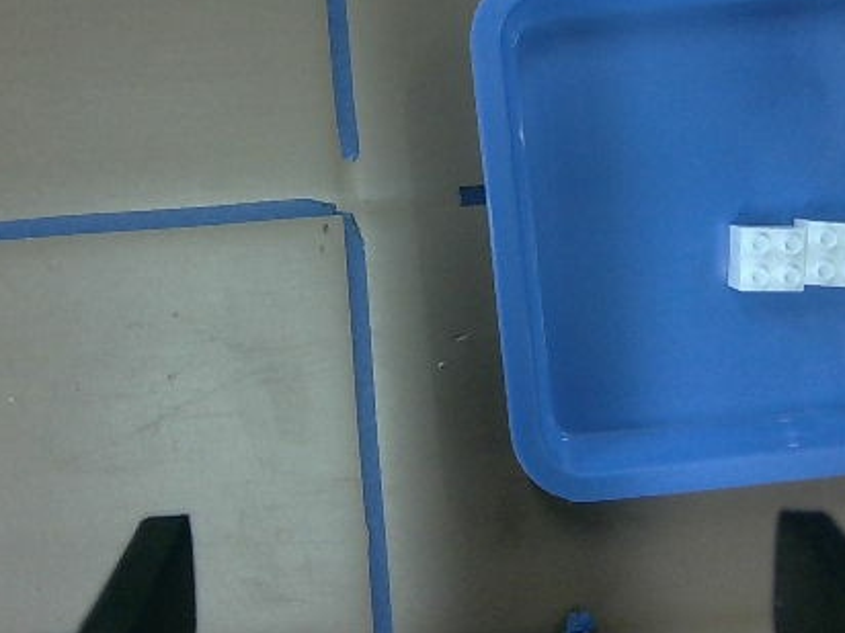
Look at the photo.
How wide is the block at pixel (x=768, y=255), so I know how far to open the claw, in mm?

~36 mm

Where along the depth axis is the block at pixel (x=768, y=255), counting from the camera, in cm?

~47.7 cm

